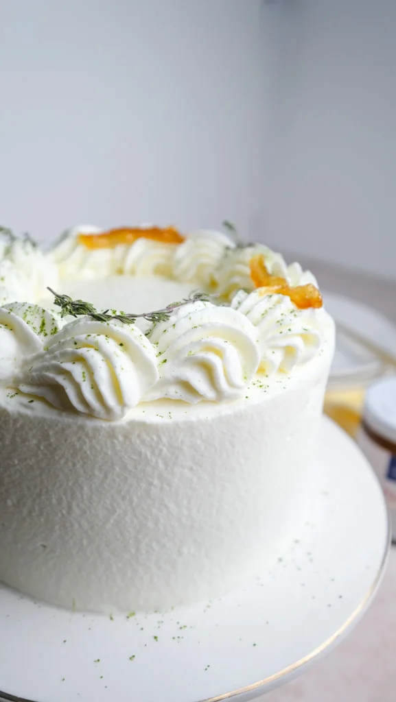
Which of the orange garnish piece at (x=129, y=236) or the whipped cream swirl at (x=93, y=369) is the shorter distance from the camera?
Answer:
whipped cream swirl
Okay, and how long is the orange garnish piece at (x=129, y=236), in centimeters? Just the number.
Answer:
5.0
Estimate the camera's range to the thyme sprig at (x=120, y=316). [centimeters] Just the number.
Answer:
30.7
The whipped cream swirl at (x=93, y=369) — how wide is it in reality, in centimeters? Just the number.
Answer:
4.4
